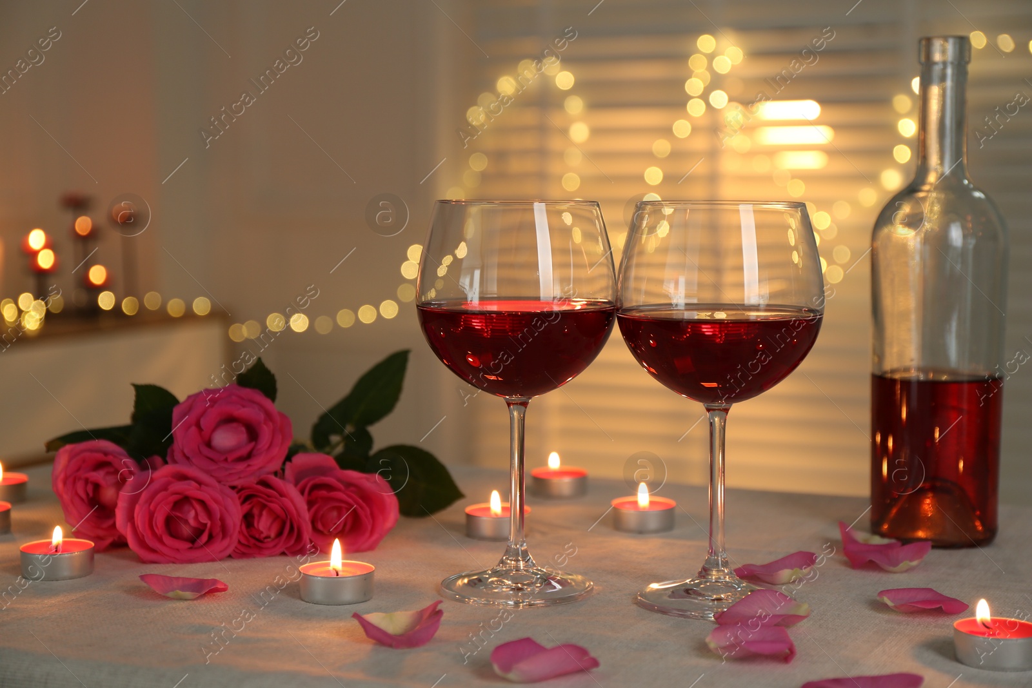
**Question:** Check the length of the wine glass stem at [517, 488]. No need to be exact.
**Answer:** Approximately 0.09 metres

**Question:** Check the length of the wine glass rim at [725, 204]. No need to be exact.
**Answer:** Approximately 0.09 metres

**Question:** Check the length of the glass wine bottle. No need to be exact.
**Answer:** Approximately 0.30 metres

